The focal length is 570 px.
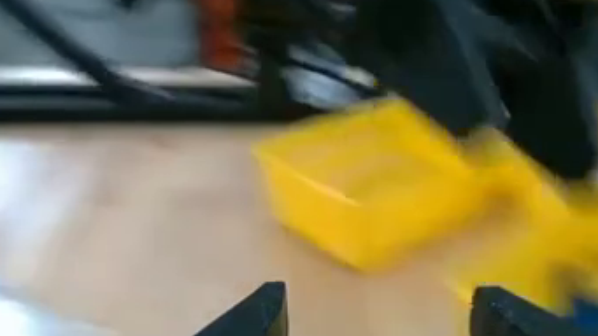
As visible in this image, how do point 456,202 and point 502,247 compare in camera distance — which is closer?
point 502,247

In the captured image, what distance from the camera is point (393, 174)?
0.462 m

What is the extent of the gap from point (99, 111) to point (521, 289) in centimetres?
42.6

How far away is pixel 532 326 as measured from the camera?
0.080 metres

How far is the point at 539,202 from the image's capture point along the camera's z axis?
1.183ft

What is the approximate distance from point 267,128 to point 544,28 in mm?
361

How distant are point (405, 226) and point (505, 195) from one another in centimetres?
10.5

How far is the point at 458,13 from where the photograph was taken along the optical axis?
18.4 cm

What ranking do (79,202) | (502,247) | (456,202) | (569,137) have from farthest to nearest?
(79,202), (456,202), (502,247), (569,137)

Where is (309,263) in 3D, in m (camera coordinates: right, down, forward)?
(0.007, 0.062, 0.363)

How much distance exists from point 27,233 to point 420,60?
317 millimetres

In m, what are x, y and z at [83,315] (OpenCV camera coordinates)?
(-0.122, 0.084, 0.319)

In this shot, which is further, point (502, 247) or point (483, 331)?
point (502, 247)

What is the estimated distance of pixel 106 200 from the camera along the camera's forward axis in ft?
1.438

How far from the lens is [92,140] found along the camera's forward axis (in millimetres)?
537

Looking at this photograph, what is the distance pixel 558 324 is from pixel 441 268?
285 millimetres

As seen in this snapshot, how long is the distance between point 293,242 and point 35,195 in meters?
0.210

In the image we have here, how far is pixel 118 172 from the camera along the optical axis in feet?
1.579

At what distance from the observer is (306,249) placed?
37.7 centimetres

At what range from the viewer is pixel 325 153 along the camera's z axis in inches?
17.02

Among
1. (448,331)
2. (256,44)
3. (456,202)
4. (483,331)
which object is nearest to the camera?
(483,331)

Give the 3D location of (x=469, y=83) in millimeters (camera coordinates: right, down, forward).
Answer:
(54, -27, 179)
